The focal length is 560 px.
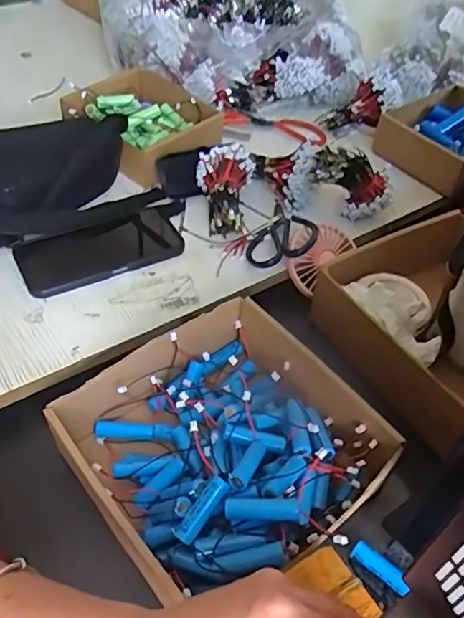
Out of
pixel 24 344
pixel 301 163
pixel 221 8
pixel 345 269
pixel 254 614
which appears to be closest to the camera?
pixel 254 614

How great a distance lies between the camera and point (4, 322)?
0.520m

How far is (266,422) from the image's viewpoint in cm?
44.3

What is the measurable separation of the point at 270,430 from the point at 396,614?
230mm

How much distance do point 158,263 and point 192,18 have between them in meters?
0.469

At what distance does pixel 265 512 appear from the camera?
369 mm

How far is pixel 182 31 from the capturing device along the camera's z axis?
770 millimetres

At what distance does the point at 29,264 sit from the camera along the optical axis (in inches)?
23.73

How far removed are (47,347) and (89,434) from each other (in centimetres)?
8.8

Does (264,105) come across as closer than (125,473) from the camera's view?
No

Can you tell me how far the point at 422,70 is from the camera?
84.7 centimetres

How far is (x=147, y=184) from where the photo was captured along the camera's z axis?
26.52 inches

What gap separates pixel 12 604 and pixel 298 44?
79.1 cm

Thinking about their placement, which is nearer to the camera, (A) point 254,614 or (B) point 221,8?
(A) point 254,614

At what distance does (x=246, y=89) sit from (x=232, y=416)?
52.9 cm

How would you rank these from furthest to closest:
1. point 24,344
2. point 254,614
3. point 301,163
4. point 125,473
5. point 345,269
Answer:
1. point 301,163
2. point 345,269
3. point 24,344
4. point 125,473
5. point 254,614

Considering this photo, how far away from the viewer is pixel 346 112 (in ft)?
2.552

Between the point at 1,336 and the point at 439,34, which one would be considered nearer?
the point at 1,336

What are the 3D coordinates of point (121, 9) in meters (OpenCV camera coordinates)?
(-0.157, -0.424, 0.808)

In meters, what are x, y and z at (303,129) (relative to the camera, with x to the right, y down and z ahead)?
(0.100, -0.250, 0.794)

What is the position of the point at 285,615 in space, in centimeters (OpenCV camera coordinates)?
(2.4, 13.7, 24.3)

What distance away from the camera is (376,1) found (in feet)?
4.740

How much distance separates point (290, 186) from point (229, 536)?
0.409 meters
